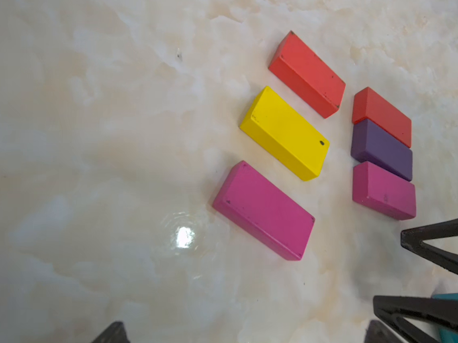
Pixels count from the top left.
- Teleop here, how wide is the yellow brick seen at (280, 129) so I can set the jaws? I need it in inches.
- It measures about 1.3in.
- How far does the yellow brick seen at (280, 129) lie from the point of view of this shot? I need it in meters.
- Depth: 0.174m.
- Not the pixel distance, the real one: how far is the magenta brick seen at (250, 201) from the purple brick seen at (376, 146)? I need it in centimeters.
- About 12.7cm, straight-line.
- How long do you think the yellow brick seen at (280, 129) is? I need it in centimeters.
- Looks like 6.1cm.
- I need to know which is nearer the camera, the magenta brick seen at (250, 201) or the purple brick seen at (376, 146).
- Looks like the magenta brick.
